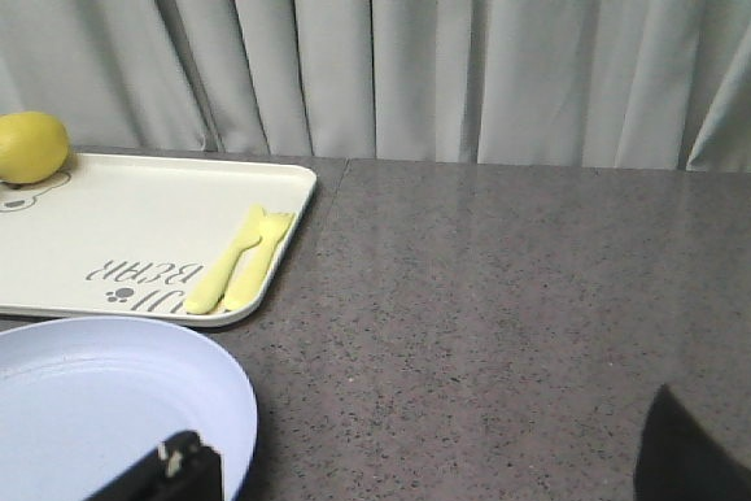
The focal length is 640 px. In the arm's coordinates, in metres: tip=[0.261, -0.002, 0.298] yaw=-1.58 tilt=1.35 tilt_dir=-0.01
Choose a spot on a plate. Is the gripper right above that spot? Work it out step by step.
Plate: pixel (96, 390)
Spot straight below the gripper: below the picture
Gap right in the picture ≈ -0.198 m
Gap up in the picture ≈ 0.215 m
Picture right, in the arm's axes = (cos(yaw), sin(yaw)) = (cos(-1.58), sin(-1.58)) = (-0.009, -1.000)
Picture up, in the arm's axes = (-sin(yaw), cos(yaw)) = (1.000, -0.009)
Move = gap right × picture right + gap up × picture up = -0.198 × (-0.009, -1.000) + 0.215 × (1.000, -0.009) = (0.217, 0.196) m
Target = tip + move = (0.261, -0.002) + (0.217, 0.196) = (0.478, 0.194) m
Length of the move = √(0.217² + 0.196²) = 0.292 m
Lined up (within 0.02 m)? 0.292 ≥ 0.02, so no
